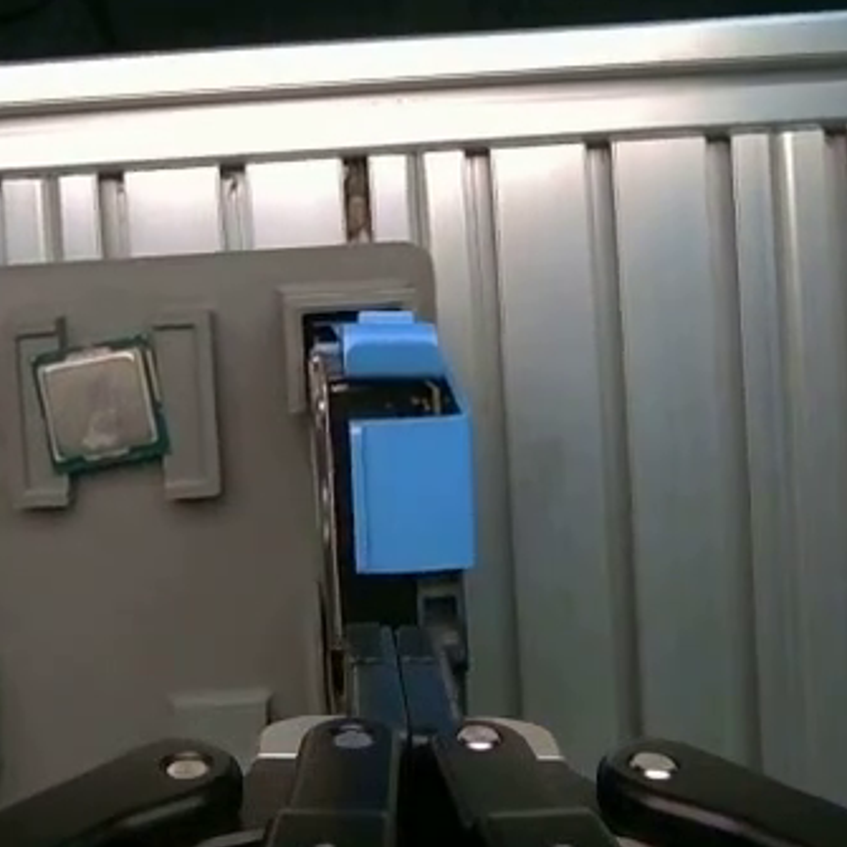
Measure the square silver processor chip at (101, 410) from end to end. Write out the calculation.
True size ≈ 3.6 cm
Opposite edges: (91, 347), (110, 462)
Size in the image = sqrt((110 - 91)^2 + (462 - 347)^2) = 117 px
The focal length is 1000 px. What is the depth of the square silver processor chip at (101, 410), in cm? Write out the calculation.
Distance from the camera = focal length * true size / size in the image = 1000 * 3.6 / 117 = 30.8 cm
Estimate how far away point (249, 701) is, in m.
0.318
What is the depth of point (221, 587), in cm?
32.1
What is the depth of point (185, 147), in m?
0.326
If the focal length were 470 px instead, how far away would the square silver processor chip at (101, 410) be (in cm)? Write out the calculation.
Distance from the camera = focal length * true size / size in the image = 470 * 3.6 / 117 = 14.5 cm
